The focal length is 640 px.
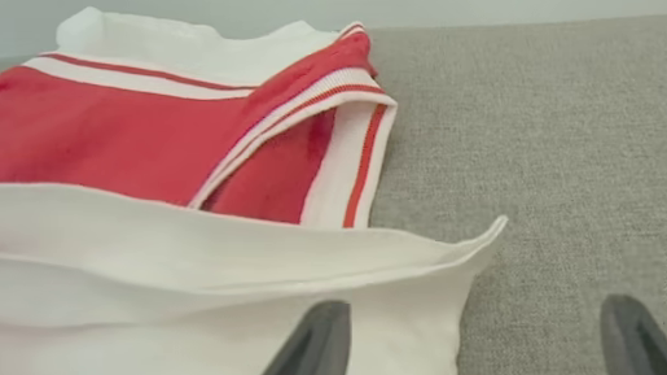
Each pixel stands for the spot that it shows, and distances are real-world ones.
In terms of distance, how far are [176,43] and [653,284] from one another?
0.27 meters

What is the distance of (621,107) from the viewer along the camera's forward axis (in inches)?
10.14

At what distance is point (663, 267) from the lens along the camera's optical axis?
172mm

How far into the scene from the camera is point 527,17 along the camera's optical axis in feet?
1.80

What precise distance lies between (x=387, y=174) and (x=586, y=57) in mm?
141

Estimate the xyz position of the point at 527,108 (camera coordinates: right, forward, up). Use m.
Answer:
(0.081, 0.267, 0.035)

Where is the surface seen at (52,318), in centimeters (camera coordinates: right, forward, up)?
(-6.9, 17.8, -3.4)

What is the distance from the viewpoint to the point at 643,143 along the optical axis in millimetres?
230

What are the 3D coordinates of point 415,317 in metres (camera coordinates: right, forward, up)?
(0.021, 0.165, -0.033)

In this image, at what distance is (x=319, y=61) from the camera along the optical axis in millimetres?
256

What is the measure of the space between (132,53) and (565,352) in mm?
257

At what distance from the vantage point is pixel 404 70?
0.32 metres

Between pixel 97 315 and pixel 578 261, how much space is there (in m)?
0.13

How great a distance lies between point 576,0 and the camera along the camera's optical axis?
532 mm

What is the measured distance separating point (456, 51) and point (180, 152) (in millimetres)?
155

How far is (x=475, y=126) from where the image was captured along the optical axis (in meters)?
0.26

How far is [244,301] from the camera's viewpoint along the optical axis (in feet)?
0.54
